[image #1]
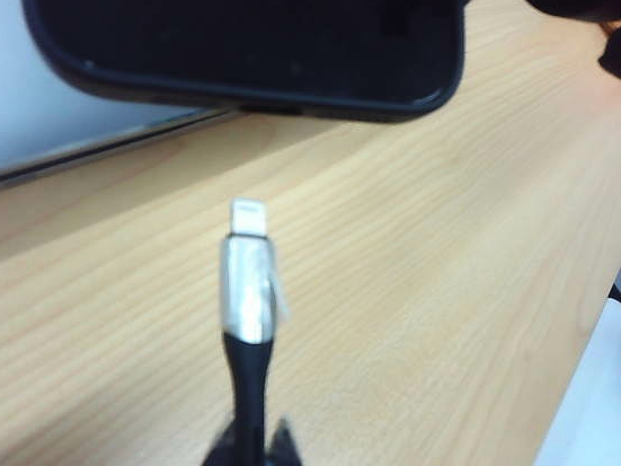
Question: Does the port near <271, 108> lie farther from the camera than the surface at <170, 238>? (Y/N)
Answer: N

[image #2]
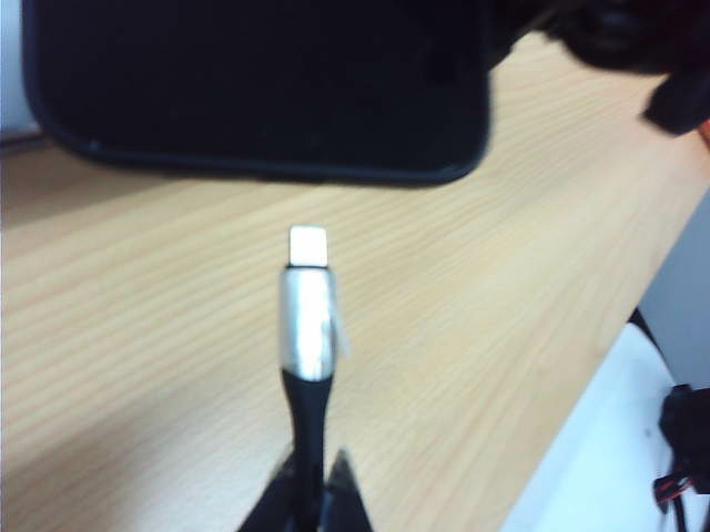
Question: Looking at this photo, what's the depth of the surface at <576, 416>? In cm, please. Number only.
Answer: 27.6

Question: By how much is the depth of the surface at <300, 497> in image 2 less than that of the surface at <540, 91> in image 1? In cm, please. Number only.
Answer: 36.9

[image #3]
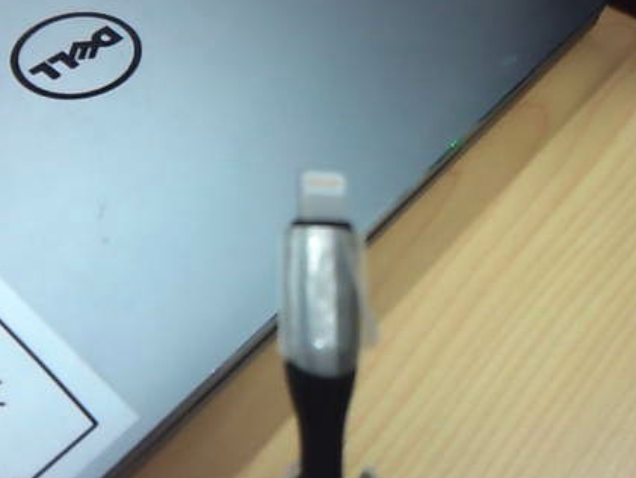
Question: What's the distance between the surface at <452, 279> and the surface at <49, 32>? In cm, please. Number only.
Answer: 15.7

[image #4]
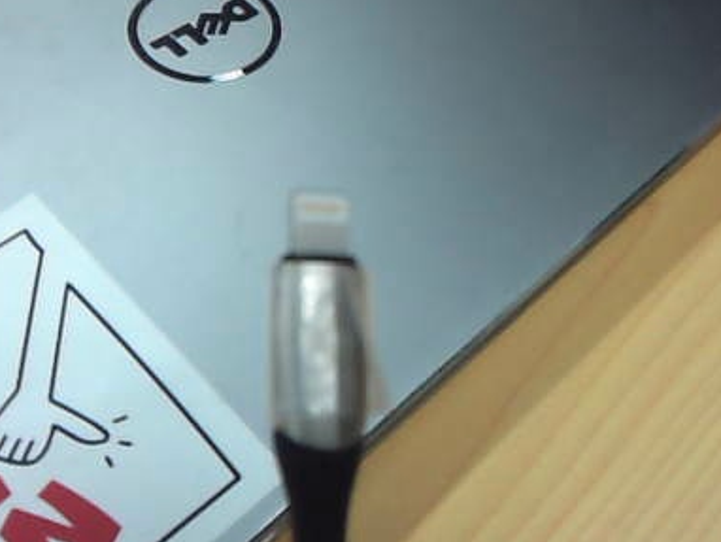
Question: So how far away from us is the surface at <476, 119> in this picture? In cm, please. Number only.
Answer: 22.2

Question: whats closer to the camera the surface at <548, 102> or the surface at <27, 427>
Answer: surface at <27, 427>

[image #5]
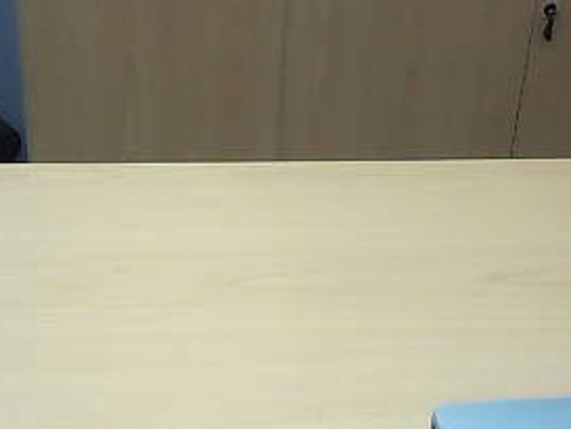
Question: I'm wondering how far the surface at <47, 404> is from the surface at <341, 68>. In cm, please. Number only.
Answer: 161.7

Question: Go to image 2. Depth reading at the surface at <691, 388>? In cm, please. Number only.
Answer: 35.0

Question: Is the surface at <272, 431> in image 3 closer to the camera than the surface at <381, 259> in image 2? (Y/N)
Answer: Y

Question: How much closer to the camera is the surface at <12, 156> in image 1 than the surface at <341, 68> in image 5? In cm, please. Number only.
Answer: 183.4

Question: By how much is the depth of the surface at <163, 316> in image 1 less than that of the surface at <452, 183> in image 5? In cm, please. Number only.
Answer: 55.5

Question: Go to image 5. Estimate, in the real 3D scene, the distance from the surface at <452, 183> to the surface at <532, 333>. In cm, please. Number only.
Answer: 23.3

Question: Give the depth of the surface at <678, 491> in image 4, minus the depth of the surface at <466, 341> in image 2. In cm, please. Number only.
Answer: -4.5

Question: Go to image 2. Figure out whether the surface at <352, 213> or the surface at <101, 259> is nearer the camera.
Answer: surface at <101, 259>

